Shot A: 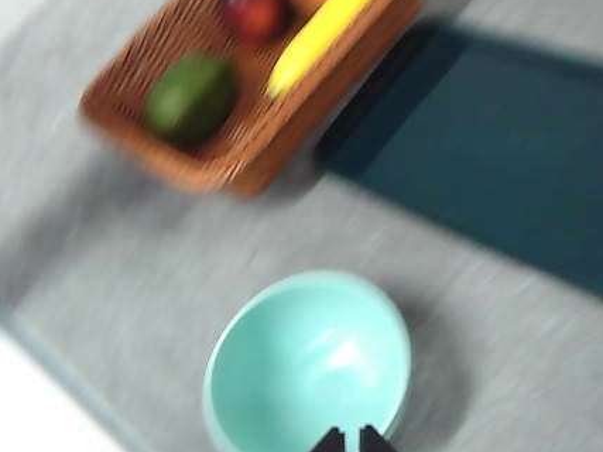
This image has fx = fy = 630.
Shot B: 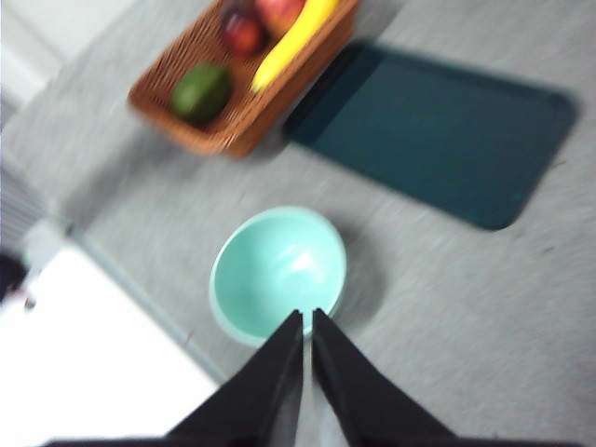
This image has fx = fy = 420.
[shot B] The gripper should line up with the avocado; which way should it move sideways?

left

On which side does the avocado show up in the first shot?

left

